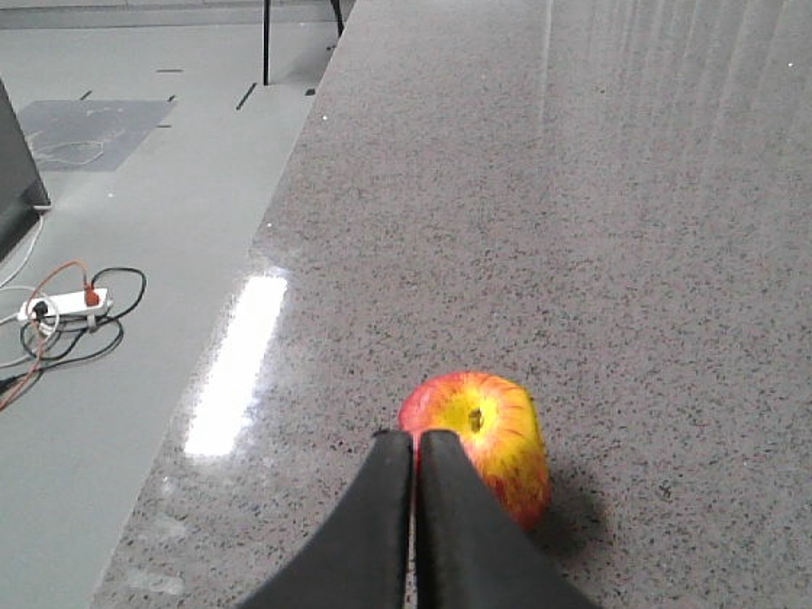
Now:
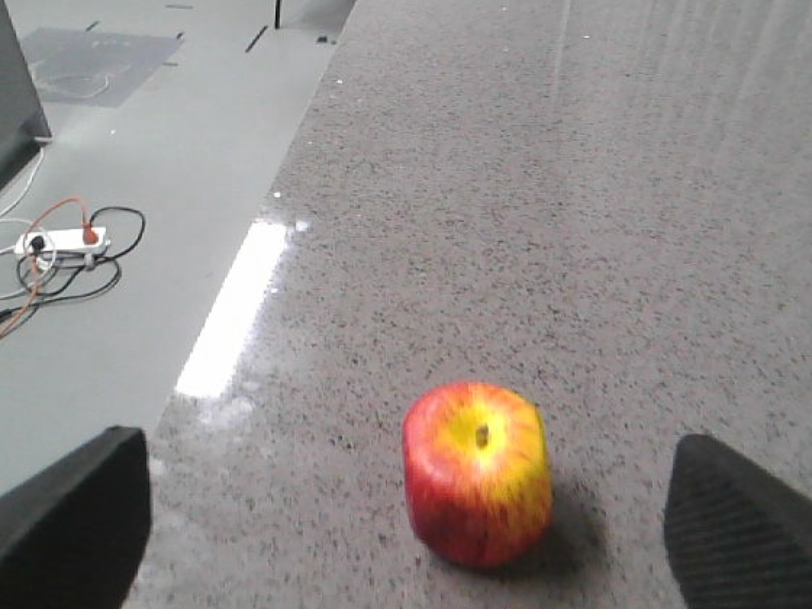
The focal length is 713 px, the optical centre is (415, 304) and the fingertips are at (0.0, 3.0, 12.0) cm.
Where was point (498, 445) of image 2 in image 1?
[490, 425]
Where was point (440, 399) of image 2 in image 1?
[433, 388]
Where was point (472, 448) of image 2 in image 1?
[466, 431]
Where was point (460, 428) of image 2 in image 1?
[453, 413]
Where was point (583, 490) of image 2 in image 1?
[581, 475]
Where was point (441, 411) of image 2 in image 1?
[434, 399]
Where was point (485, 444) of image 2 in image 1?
[478, 427]
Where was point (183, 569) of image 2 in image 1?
[192, 575]
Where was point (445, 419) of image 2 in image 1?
[439, 406]
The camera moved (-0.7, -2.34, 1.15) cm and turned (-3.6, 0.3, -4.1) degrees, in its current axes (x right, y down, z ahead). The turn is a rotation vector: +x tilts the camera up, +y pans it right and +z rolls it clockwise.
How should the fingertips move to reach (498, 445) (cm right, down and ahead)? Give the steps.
In image 1: (490, 425)
Lens distortion: small
With the camera's turn undone = (490, 425) rotated by (3.6, -0.3, 4.1) degrees = (478, 384)
Shift in y = 384 - 445 = -61 px
Pixels from centre = 384 - 304 = 80 px
Depth = (focal length * move down - pixels from centre * move ahead) / shift = (713 * (-2.34) - 80 * 1.15) / (-61) = (-1668.42 - 92) / (-61) = -1760.42 / (-61) = 28.9 cm
Right of the camera = (x - centre x) * depth / focal length = (498 - 415) * 28.9 / 713 = 3.4 cm
Down from the camera = (y - centre y) * depth / focal length = (445 - 304) * 28.9 / 713 = 5.7 cm
From the fingertips = (right, down, depth) - fingertips = (3.4, 5.7, 28.9) - (0.0, 3.0, 12.0) = (3.4, 2.7, 16.9) cm
If I closed now, would that point be between the fingertips? no
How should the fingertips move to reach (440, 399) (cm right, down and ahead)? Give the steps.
In image 1: (433, 388)
Lens distortion: small
With the camera's turn undone = (433, 388) rotated by (3.6, -0.3, 4.1) degrees = (425, 344)
Shift in y = 344 - 399 = -55 px
Pixels from centre = 344 - 304 = 40 px
Depth = (focal length * move down - pixels from centre * move ahead) / shift = (713 * (-2.34) - 40 * 1.15) / (-55) = (-1668.42 - 46) / (-55) = -1714.42 / (-55) = 31.2 cm
Right of the camera = (x - centre x) * depth / focal length = (440 - 415) * 31.2 / 713 = 1.1 cm
Down from the camera = (y - centre y) * depth / focal length = (399 - 304) * 31.2 / 713 = 4.2 cm
From the fingertips = (right, down, depth) - fingertips = (1.1, 4.2, 31.2) - (0.0, 3.0, 12.0) = (1.1, 1.2, 19.2) cm
If I closed now, would that point be between the fingertips? no
